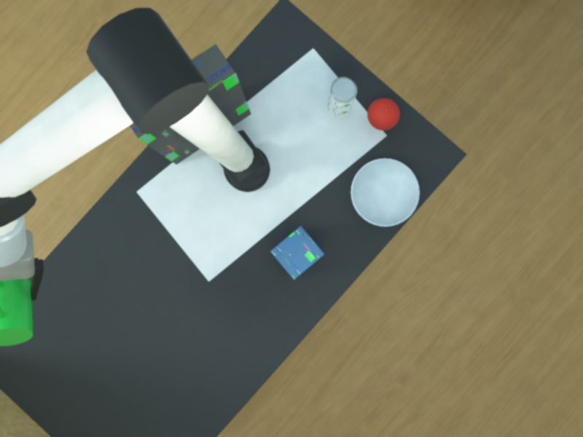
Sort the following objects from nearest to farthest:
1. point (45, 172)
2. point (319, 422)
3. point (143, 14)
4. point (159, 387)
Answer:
point (143, 14) → point (45, 172) → point (159, 387) → point (319, 422)

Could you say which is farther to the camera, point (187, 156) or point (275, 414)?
point (275, 414)

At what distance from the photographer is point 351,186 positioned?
1197 millimetres

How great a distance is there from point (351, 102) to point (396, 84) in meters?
0.914

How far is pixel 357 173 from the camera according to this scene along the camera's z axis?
47.16 inches

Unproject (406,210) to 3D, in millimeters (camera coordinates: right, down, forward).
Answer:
(246, -16, 1206)

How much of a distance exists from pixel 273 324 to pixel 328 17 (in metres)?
1.231

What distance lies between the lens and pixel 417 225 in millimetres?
1945

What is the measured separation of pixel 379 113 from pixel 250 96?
0.946 feet

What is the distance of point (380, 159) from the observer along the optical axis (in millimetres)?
1199

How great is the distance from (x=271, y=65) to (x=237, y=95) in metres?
0.220

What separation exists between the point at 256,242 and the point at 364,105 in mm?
383

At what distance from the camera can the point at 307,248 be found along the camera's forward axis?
3.409 feet

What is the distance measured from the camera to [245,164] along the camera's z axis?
1.010 m

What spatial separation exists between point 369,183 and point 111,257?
1.935 ft

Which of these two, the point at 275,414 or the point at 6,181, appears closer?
the point at 6,181

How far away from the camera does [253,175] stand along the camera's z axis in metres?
1.092

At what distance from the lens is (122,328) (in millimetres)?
1224

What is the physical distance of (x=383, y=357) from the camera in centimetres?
192.2

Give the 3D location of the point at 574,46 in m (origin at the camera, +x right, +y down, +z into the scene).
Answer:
(0.992, -0.604, 1.968)

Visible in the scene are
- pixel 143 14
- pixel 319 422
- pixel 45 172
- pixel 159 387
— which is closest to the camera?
pixel 143 14

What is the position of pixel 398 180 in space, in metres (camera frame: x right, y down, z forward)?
(0.233, -0.082, 1.224)
